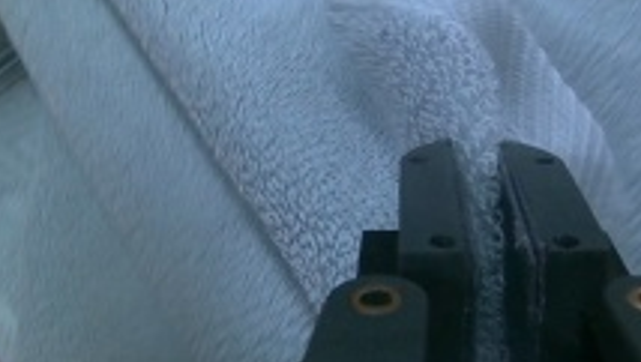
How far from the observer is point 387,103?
0.127 m

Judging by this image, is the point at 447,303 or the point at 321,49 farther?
the point at 321,49

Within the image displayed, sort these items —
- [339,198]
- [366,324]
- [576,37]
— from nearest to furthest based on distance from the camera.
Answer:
[366,324] < [339,198] < [576,37]

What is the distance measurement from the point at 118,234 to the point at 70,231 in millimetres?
23

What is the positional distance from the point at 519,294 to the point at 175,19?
0.399ft

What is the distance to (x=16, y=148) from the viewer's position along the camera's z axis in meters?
0.229

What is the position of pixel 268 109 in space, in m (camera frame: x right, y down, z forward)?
(-0.011, -0.016, 0.144)

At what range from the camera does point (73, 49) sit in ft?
0.639

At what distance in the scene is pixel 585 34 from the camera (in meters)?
0.167

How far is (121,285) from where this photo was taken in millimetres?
174

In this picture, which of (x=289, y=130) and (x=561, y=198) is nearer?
(x=561, y=198)

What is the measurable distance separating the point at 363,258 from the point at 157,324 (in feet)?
0.276

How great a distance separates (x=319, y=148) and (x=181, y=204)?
4.6 centimetres

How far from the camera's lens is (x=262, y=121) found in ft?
0.466

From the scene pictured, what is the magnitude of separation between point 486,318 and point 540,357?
0.046ft

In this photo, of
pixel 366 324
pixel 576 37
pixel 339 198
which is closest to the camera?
pixel 366 324

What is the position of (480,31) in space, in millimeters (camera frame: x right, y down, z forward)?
(33, -31, 130)

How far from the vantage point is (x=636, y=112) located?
0.505 ft

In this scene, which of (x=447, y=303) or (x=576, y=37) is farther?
(x=576, y=37)

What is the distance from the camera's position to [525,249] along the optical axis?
3.09 inches

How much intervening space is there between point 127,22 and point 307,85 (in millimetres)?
70

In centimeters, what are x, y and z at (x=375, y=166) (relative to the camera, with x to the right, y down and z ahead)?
(1.1, -0.3, 12.4)

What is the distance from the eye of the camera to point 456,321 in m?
0.077
